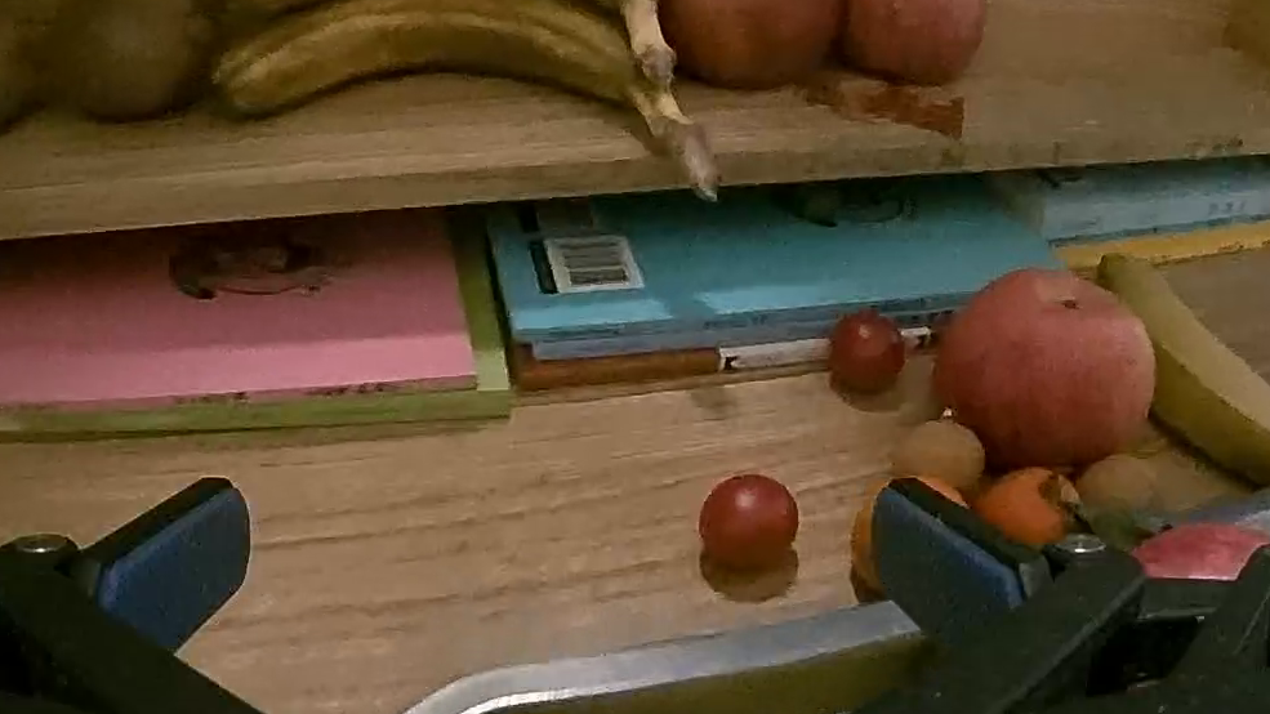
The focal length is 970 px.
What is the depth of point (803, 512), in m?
0.25
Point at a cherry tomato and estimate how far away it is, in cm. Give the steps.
Pixel: (745, 516)
Edge pixels: (699, 521), (797, 521)
Size in the image = 797 − 699 = 98 px
Real size ≈ 2.5 cm
Distance = focal length × real size ÷ size in the image = 970 × 2.5 ÷ 98 = 24.7 cm
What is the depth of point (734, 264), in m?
0.32
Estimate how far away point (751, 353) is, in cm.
30.4
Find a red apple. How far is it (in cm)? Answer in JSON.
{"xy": [1047, 365], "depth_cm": 23.9}
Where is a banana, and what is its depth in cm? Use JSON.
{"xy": [1211, 393], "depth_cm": 25.5}
